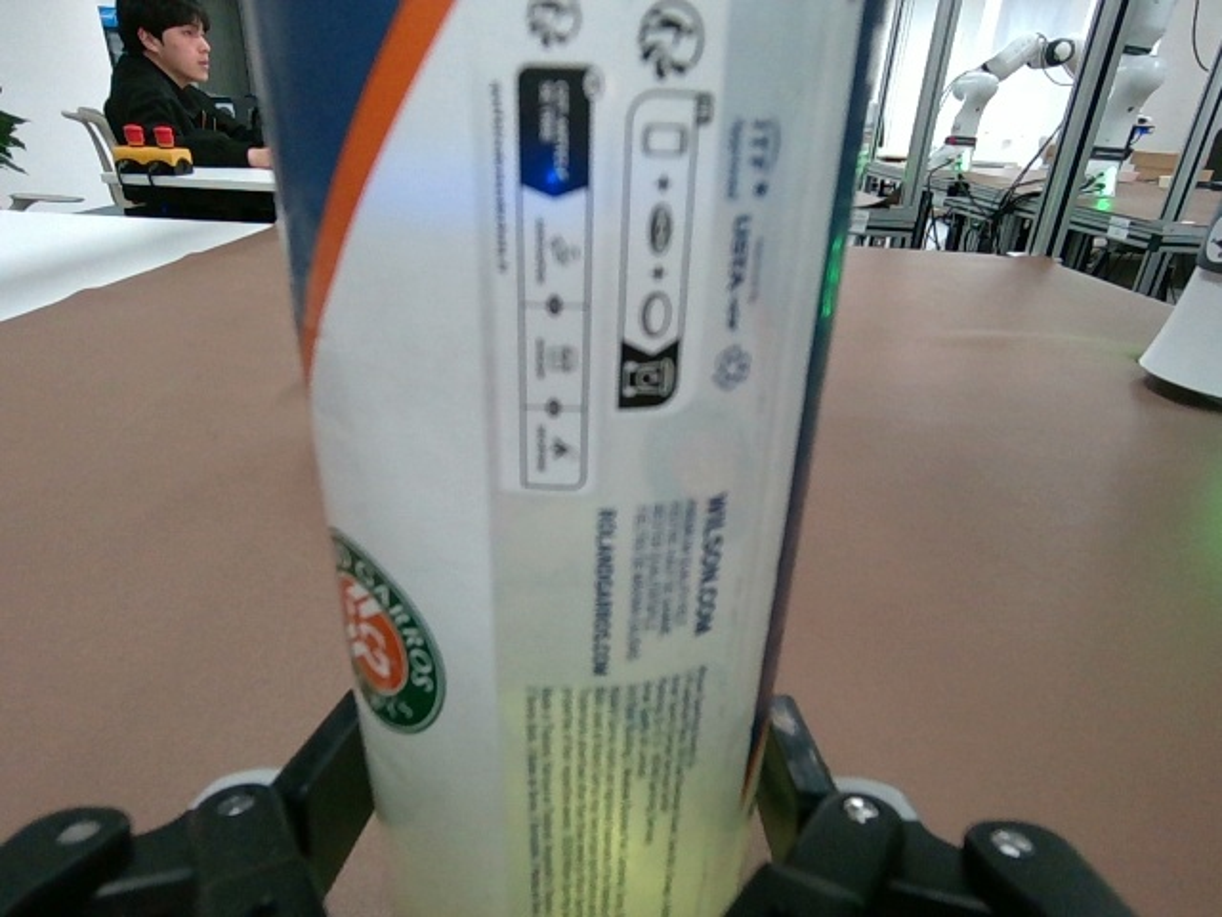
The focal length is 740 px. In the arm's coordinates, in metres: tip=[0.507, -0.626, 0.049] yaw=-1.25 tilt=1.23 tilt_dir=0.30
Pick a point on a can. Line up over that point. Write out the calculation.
Can: at (566, 211)
Spot straight below the gripper: (568, 902)
Offset right in the image ≈ 0.001 m
Offset up in the image ≈ -0.053 m, ignoring height (the point only appears above the landing spot because of the viewpoint)
Image right, in the arm's axes = (cos(yaw), sin(yaw)) = (cos(-1.25), sin(-1.25)) = (0.315, -0.949)
Image up, in the arm's axes = (-sin(yaw), cos(yaw)) = (0.949, 0.315)
Move = offset right × image right + offset up × image up = 0.001 × (0.315, -0.949) + (-0.053) × (0.949, 0.315) = (-0.050, -0.018) m
New position = tip + move = (0.507, -0.626) + (-0.050, -0.018) = (0.457, -0.644) m
Distance to move = √((-0.050)² + (-0.018)²) = 0.053 m
Lined up before moving (within 0.02 m)? 0.053 ≥ 0.02, so no
